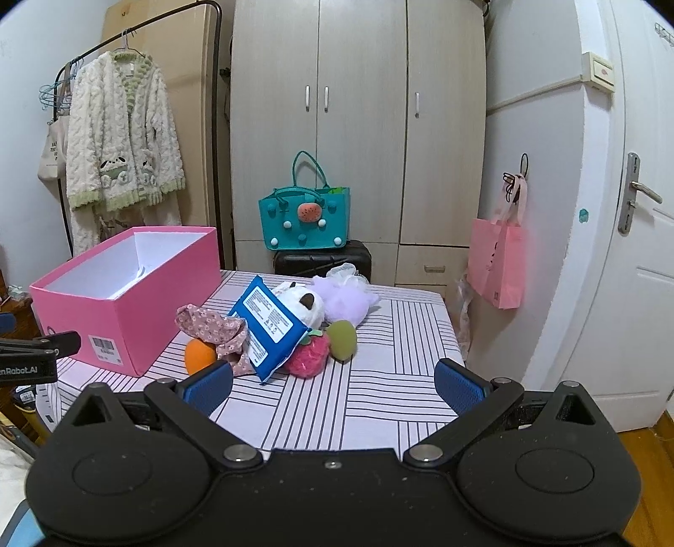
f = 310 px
**Question:** What depth does the camera see the point at (328,149) at in cm?
**Answer:** Around 113.2 cm

**Question:** quick q: the point at (249,85) under 80 cm from the cam? Write 1 for yes and 0 for no.
**Answer:** 0

**Question:** Camera distance of the point at (459,265) in cm?
**Answer:** Around 134.2 cm

**Question:** Please estimate how far the point at (331,213) lies from the point at (328,149). (in cm)
**Answer:** Around 29.4 cm

**Question:** The point at (459,265) and the point at (249,85): distance in cm?
**Answer:** Around 118.9 cm

**Question:** Which object lies further away from the lens, the point at (349,359) or the point at (331,213)?
**Answer:** The point at (331,213)

**Question:** From the camera, how far is the point at (494,114) in cm?
**Answer:** Around 102.8 cm

